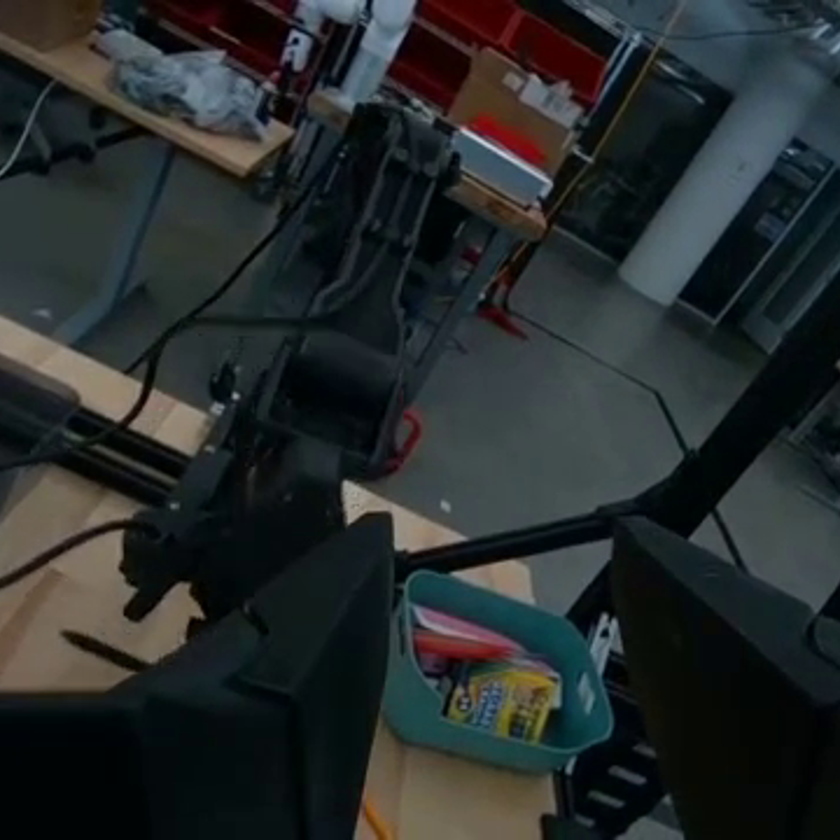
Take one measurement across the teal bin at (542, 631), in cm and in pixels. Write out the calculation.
Physical size ≈ 15.4 cm
Edge pixels: (481, 759), (521, 603)
Apparent size = √((521 − 481)² + (759 − 603)²) = 161 px
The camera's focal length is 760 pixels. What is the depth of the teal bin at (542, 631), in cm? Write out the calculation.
Depth = focal length × physical size / apparent size = 760 × 15.4 / 161 = 72.7 cm
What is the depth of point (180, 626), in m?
0.62
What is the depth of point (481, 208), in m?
2.23
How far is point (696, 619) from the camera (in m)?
0.08
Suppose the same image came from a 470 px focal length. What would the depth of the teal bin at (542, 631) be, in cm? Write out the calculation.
Depth = focal length × physical size / apparent size = 470 × 15.4 / 161 = 45.0 cm
